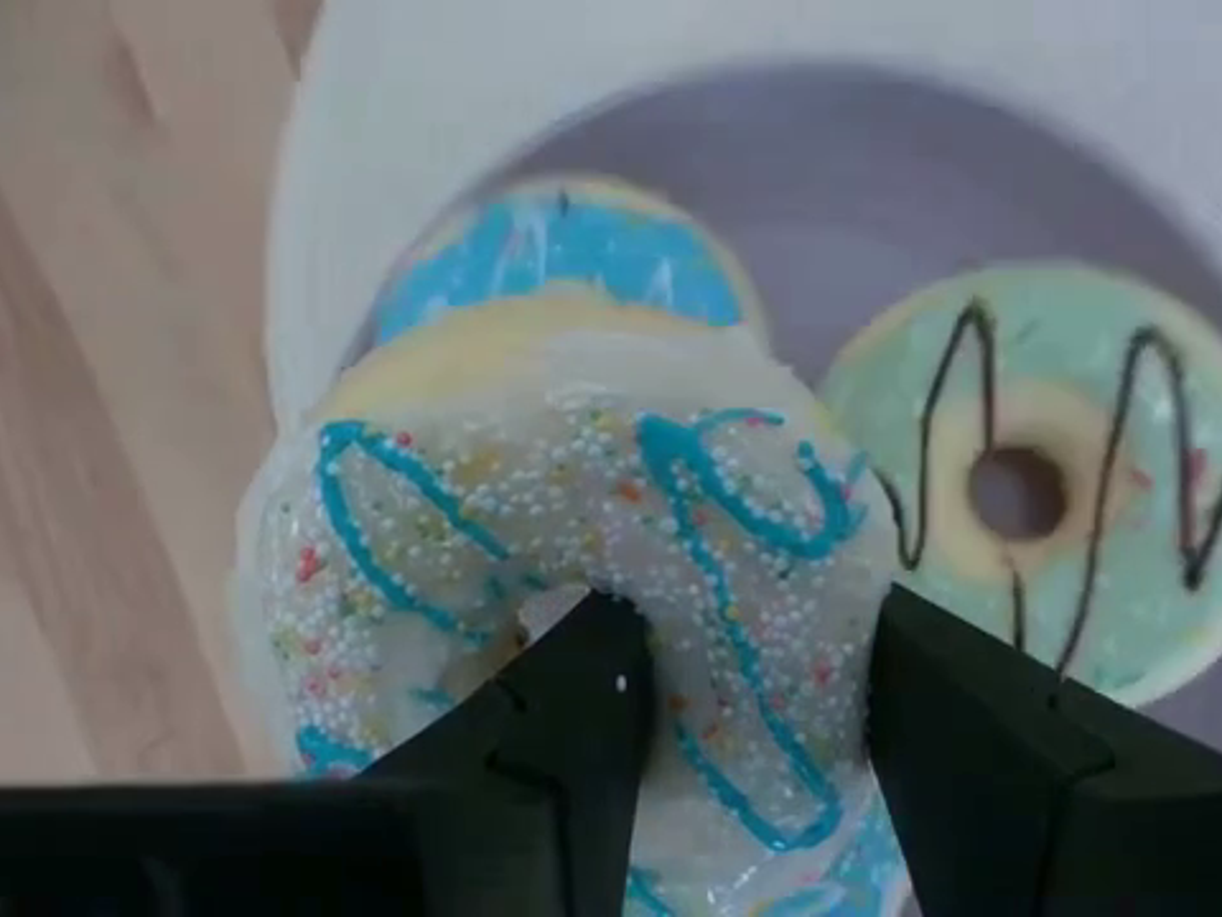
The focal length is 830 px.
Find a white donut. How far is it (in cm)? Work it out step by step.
Position in the image: (574, 441)
Edge pixels: (277, 448), (862, 692)
Span in pixels = sqrt((862 - 277)^2 + (692 - 448)^2) = 634 px
True span ≈ 7.0 cm
Distance = focal length * true span / span in pixels = 830 * 7.0 / 634 = 9.2 cm
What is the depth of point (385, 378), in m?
0.089
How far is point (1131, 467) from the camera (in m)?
0.136
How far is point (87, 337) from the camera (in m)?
0.231
